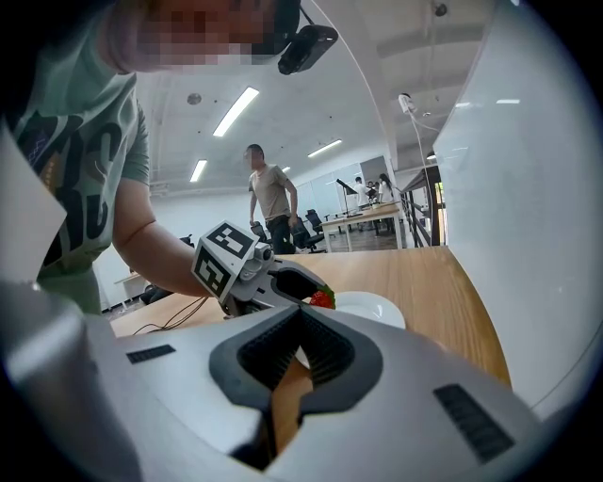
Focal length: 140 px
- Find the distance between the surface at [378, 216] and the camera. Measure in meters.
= 1.47
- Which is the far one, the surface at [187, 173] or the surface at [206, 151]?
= surface at [187, 173]
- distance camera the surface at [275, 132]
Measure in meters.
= 3.69
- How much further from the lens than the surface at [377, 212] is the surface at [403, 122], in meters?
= 1.94
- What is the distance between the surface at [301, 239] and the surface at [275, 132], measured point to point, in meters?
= 3.48
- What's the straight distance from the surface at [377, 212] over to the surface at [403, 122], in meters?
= 4.92
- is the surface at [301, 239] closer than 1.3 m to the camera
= No
